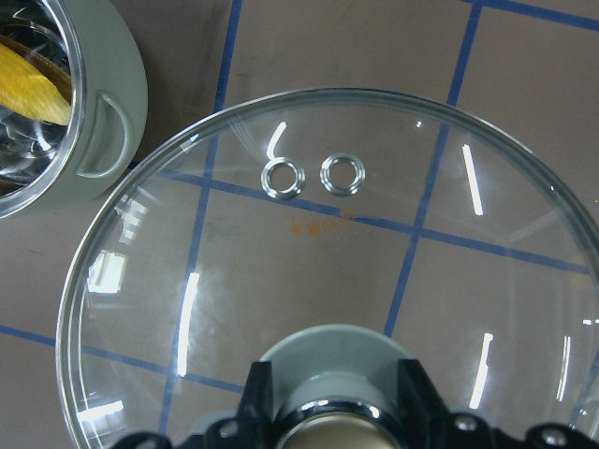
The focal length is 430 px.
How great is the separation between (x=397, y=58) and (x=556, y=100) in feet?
0.547

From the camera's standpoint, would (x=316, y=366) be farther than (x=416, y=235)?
No

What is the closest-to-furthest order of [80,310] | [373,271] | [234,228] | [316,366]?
[316,366]
[80,310]
[234,228]
[373,271]

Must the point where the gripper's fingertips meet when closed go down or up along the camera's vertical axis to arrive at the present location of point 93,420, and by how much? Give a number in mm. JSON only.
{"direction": "down", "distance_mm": 30}

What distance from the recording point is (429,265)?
466 mm

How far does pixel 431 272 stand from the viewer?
467mm

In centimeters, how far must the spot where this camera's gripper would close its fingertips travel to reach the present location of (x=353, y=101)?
11.2

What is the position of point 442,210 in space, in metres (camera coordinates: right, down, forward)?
(0.139, -0.011, 0.438)

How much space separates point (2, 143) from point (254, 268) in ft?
0.956

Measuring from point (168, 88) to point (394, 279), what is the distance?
320mm

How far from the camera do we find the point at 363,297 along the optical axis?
479mm

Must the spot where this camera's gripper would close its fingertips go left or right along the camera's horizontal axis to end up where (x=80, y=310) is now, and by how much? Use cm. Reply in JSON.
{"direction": "left", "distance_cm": 10.9}

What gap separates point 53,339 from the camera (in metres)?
0.536

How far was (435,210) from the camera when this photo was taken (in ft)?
1.449

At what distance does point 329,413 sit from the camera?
0.417 feet

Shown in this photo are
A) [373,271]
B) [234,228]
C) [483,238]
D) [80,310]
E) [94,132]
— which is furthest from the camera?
[373,271]

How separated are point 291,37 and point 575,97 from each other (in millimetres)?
294

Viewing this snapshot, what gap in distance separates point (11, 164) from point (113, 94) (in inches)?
6.44

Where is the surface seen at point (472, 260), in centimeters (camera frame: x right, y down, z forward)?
(17.2, 4.0, 44.7)

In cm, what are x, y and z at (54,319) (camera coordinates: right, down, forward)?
(-30.8, 12.0, 53.0)

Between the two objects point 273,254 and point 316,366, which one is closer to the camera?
point 316,366

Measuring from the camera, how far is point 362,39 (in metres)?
0.441

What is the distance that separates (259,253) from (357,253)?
0.104 meters

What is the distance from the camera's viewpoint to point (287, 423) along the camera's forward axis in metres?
0.129

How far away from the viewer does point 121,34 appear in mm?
403

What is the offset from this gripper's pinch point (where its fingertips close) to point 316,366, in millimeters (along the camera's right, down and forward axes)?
(-7, -11, -14)

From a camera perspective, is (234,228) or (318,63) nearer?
(234,228)
